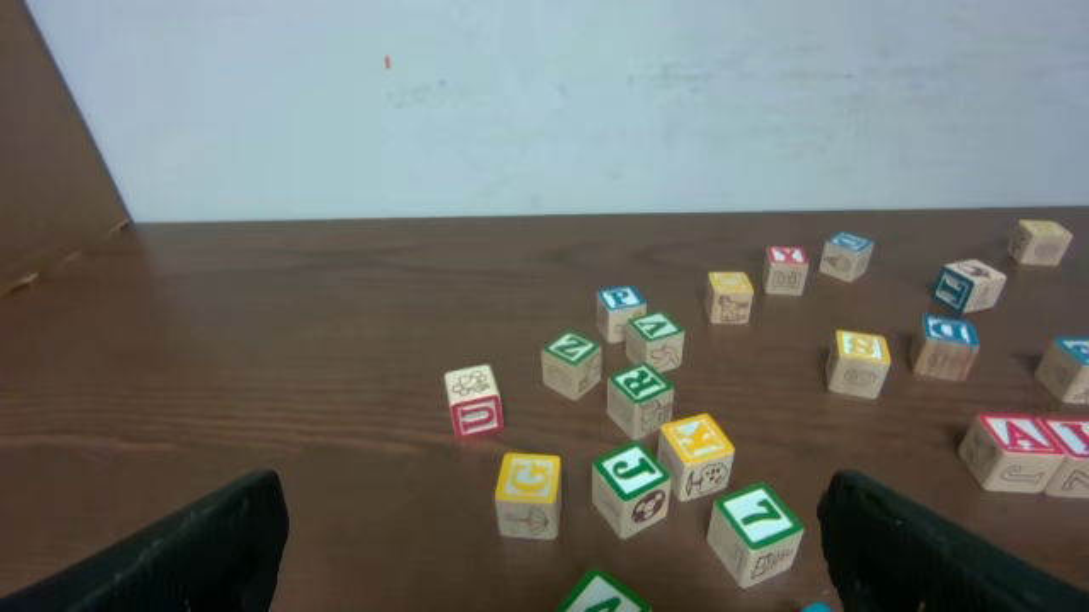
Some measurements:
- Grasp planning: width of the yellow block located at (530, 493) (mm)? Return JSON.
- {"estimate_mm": 31}
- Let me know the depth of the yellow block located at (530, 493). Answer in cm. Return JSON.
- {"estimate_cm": 27.0}
